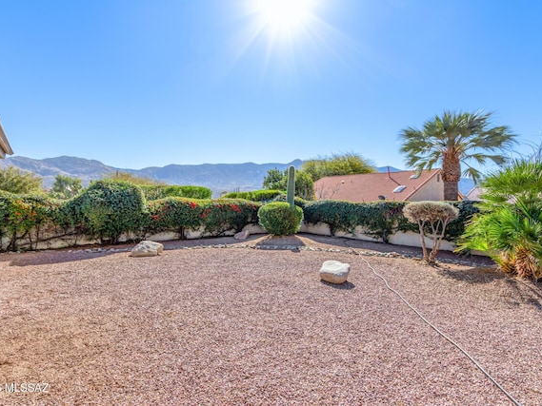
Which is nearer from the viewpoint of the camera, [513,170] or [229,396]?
[229,396]

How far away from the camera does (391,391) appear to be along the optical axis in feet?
6.97

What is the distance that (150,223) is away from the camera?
30.0 ft

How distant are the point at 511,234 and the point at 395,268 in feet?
7.67

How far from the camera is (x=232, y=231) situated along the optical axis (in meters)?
11.3

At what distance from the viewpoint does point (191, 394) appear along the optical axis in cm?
203

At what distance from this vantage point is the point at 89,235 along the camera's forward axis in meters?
8.26

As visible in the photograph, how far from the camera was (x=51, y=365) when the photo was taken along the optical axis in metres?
2.34

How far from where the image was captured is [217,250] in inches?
306

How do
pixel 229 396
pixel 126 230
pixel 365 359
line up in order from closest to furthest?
pixel 229 396 → pixel 365 359 → pixel 126 230

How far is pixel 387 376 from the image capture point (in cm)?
232

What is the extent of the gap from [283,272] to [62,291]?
13.0 feet

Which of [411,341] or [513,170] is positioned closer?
[411,341]

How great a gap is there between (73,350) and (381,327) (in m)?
3.47

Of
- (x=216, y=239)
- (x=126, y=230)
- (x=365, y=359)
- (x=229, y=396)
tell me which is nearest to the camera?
(x=229, y=396)

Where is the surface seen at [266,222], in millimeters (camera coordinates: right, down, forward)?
(-191, 800, 10195)

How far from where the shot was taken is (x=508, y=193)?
539cm

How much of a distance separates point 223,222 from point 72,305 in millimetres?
7209

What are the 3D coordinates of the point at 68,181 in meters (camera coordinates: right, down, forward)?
(-24.38, -2.60, 31.02)

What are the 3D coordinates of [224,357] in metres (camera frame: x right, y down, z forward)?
(-0.46, 1.52, 2.53)

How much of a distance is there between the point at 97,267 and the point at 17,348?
3406 mm

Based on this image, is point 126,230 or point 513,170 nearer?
point 513,170

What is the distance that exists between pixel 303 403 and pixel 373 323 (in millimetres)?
1815
